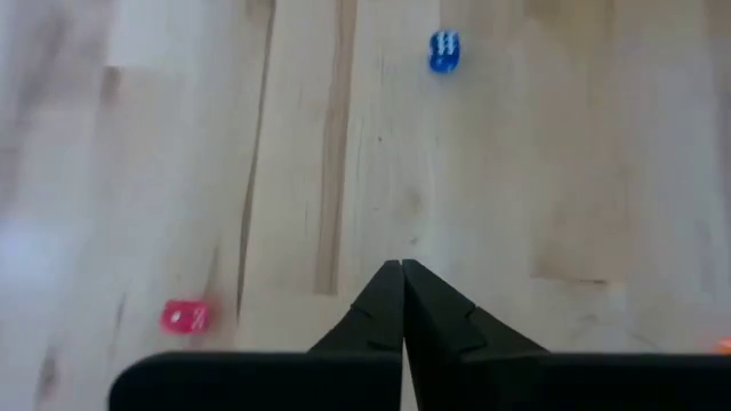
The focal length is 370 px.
**From this vantage point, how far off is the small blue die (inches)? Reply in plain English.**
The small blue die appears at a camera distance of 6.9 inches.

**Judging by the image, how wide do you think the small blue die is (inches)? Reply in plain English.**
The real-world width of the small blue die is close to 0.6 inches.

